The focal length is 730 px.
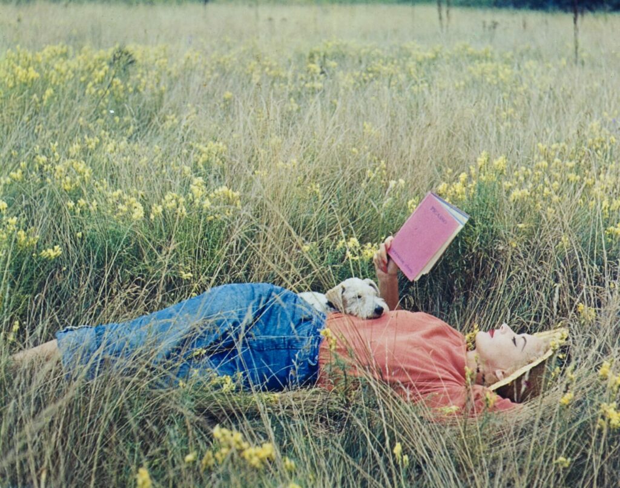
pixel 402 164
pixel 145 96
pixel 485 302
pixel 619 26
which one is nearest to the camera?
pixel 485 302

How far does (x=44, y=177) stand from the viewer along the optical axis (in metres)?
3.76

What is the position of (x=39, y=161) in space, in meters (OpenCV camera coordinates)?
(-1.35, -0.42, 3.66)

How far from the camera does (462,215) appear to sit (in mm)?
2645

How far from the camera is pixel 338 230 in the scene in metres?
3.69

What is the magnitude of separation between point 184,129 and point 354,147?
3.85 ft

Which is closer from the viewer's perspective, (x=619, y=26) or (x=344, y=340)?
(x=344, y=340)

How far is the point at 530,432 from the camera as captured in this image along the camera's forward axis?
7.70ft

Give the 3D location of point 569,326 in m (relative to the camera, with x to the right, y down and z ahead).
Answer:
(1.12, 0.36, 3.15)

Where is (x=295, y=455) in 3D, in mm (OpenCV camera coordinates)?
(-46, 664, 2291)

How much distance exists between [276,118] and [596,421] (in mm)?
2869

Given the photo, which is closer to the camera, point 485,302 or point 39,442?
point 39,442

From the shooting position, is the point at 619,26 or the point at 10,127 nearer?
the point at 10,127

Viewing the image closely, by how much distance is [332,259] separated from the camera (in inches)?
133

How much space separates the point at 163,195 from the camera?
368 centimetres

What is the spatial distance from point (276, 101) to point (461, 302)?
7.20 feet

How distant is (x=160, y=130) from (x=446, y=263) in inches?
86.2

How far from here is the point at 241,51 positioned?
25.0ft

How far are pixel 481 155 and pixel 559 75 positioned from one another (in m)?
3.21

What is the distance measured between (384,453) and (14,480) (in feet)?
3.44

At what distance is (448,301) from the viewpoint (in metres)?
3.50

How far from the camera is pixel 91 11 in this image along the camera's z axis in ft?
32.0

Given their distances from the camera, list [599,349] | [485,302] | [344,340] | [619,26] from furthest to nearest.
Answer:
[619,26], [485,302], [599,349], [344,340]
